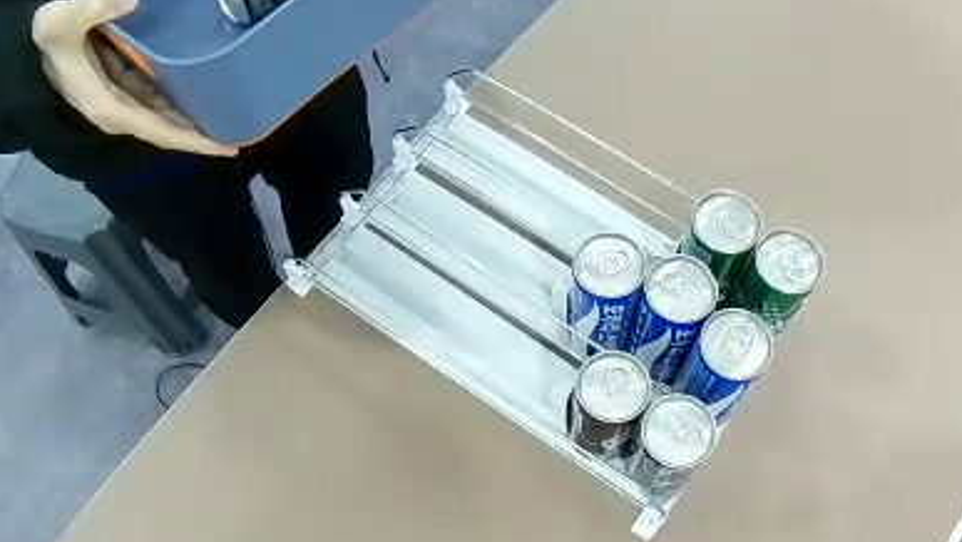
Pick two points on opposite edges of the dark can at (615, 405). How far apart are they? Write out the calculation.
True span ≈ 4.9 cm
Opposite edges: (575, 392), (643, 414)
Span in the image = sqrt((643 - 575)^2 + (414 - 392)^2) = 71 px
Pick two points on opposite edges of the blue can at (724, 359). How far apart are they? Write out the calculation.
True span ≈ 4.6 cm
Opposite edges: (699, 340), (753, 380)
Span in the image = sqrt((753 - 699)^2 + (380 - 340)^2) = 67 px
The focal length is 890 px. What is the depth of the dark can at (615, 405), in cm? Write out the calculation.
Distance = focal length * true span / span in the image = 890 * 4.9 / 71 = 61.4 cm
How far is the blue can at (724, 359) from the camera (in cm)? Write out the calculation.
Distance = focal length * true span / span in the image = 890 * 4.6 / 67 = 61.1 cm
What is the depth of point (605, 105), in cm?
82.1
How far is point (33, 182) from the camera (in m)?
1.40
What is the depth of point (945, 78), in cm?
82.1
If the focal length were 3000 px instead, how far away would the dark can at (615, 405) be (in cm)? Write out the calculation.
Distance = focal length * true span / span in the image = 3000 * 4.9 / 71 = 207.0 cm
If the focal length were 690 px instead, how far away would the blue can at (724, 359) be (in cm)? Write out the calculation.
Distance = focal length * true span / span in the image = 690 * 4.6 / 67 = 47.4 cm
